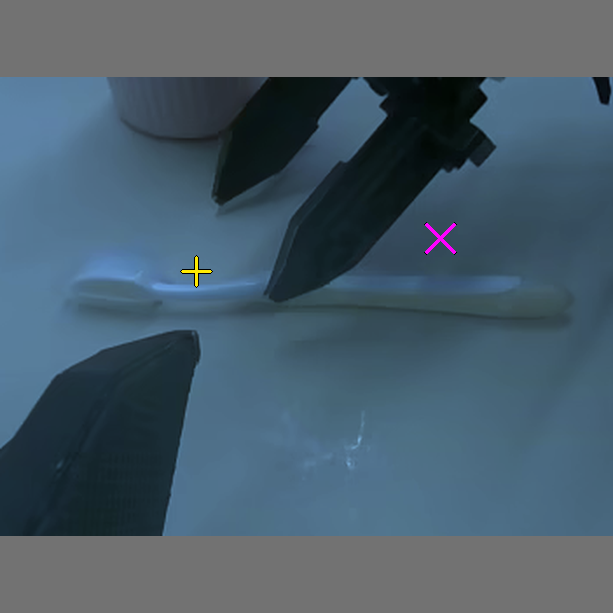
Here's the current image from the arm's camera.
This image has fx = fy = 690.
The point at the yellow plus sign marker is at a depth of 27.4 cm.
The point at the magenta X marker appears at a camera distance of 28.3 cm.
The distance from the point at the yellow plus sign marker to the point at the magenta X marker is 9.9 cm.
